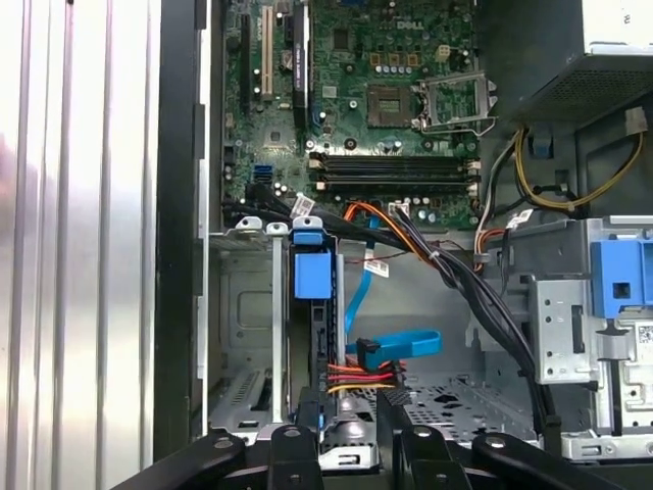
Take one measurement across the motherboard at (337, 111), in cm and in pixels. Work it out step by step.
True span ≈ 24.1 cm
Edges: (226, 108), (485, 115)
Apparent span = √((485 − 226)² + (115 − 108)²) = 259 px
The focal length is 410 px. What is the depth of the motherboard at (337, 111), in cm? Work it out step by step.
Distance = focal length × true span / apparent span = 410 × 24.1 / 259 = 38.2 cm
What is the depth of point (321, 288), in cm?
23.5
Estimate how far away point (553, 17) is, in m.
0.284
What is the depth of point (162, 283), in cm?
21.4
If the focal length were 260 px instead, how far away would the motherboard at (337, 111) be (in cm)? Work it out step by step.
Distance = focal length × true span / apparent span = 260 × 24.1 / 259 = 24.2 cm
